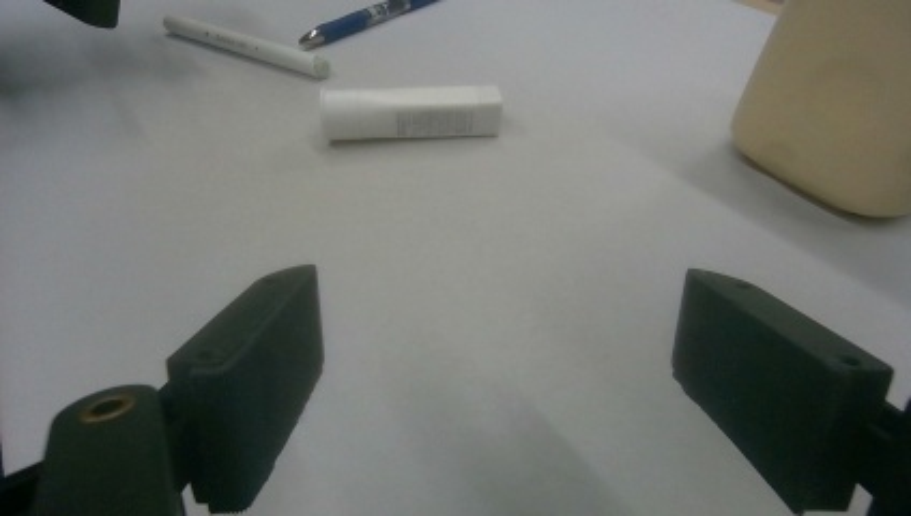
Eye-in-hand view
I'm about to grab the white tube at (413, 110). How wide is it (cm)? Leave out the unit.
2.4
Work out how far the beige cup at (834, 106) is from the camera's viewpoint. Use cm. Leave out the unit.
18.2
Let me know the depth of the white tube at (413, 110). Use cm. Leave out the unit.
23.0
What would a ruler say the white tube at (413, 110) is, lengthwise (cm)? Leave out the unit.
9.0
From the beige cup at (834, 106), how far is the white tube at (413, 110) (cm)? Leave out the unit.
17.7
